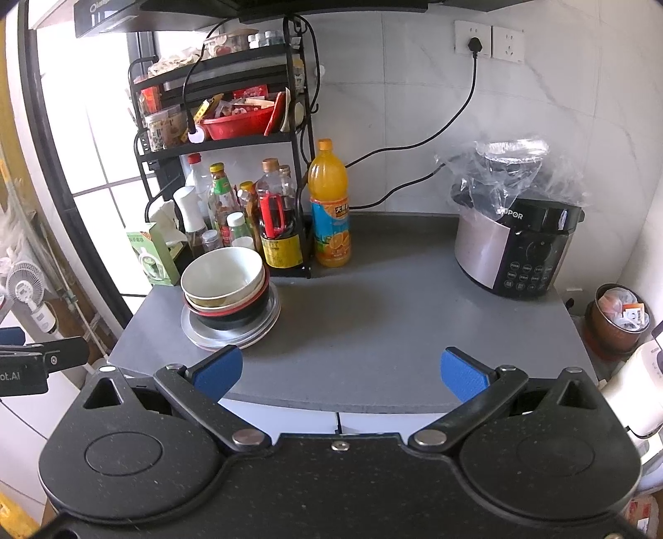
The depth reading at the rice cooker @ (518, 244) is 0.472 m.
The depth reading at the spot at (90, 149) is 0.720 m.
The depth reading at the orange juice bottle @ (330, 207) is 0.596 m.
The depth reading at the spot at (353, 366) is 0.531 m.
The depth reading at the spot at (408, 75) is 0.510 m.
